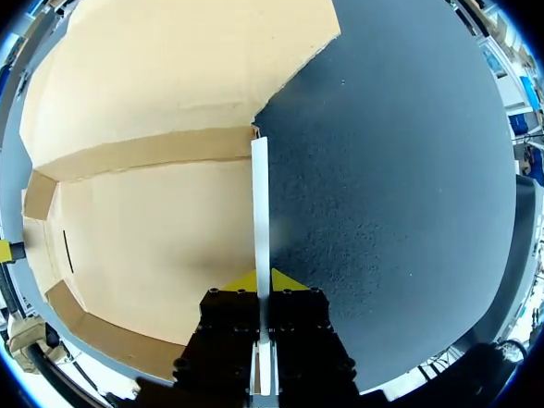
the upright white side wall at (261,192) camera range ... 7 centimetres
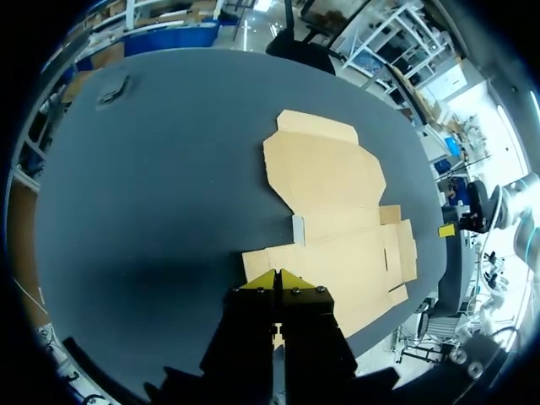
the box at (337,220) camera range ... 27 centimetres
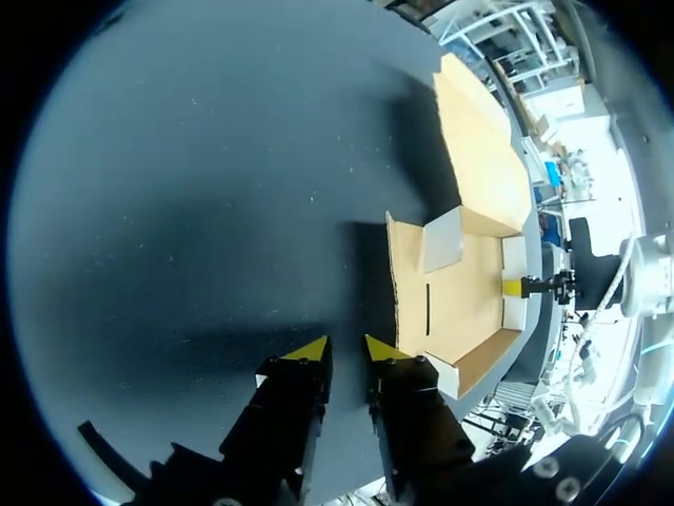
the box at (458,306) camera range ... 20 centimetres
